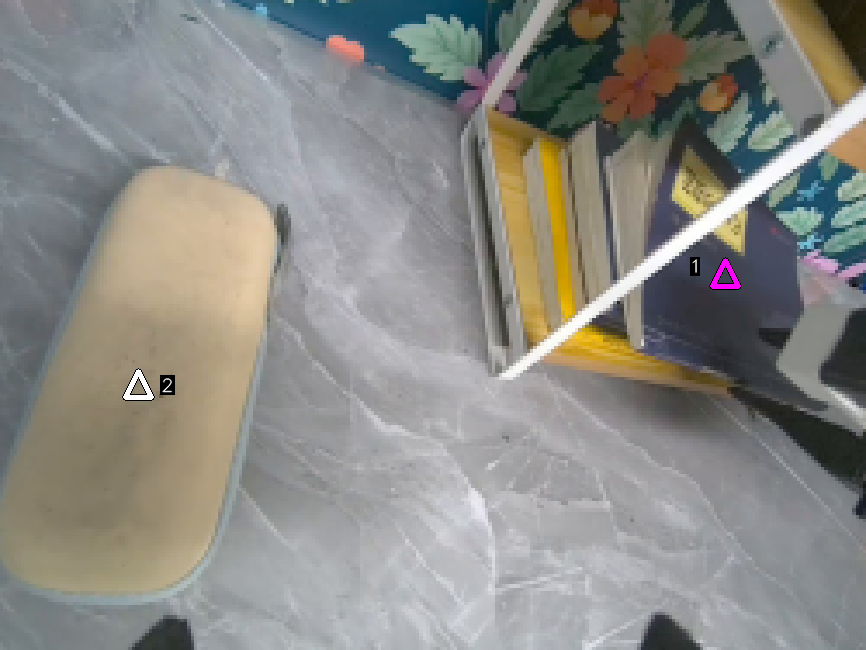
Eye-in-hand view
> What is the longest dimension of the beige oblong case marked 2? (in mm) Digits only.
171
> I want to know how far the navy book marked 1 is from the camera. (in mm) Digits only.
346
